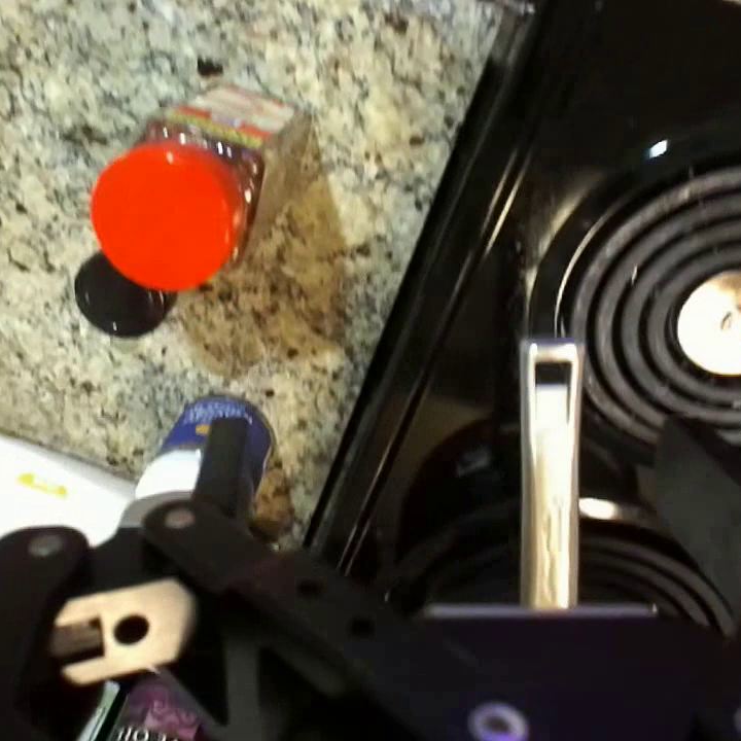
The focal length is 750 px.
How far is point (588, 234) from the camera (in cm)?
35.0
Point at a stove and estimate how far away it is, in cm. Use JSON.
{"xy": [697, 217], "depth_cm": 33.6}
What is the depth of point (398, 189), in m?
0.413
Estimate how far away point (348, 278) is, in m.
0.441
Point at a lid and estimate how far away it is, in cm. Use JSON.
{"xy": [167, 193], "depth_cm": 27.4}
